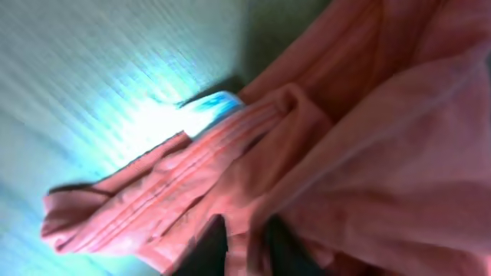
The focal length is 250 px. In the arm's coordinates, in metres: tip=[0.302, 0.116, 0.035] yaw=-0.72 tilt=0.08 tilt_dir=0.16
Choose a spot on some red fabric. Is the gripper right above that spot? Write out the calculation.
Red fabric: pixel (368, 153)
Going straight down, the gripper lands at: (242, 191)
Offset right in the picture ≈ 0.054 m
Offset up in the picture ≈ 0.021 m
Picture right, in the arm's axes = (cos(yaw), sin(yaw)) = (cos(-0.72), sin(-0.72)) = (0.752, -0.659)
Picture up, in the arm's axes = (-sin(yaw), cos(yaw)) = (0.659, 0.752)
Move = offset right × picture right + offset up × picture up = 0.054 × (0.752, -0.659) + 0.021 × (0.659, 0.752) = (0.054, -0.020) m
Target = tip + move = (0.302, 0.116) + (0.054, -0.020) = (0.356, 0.096) m
Length of the move = √(0.054² + (-0.020)²) = 0.058 m
Lined up (within 0.02 m)? 0.058 ≥ 0.02, so no
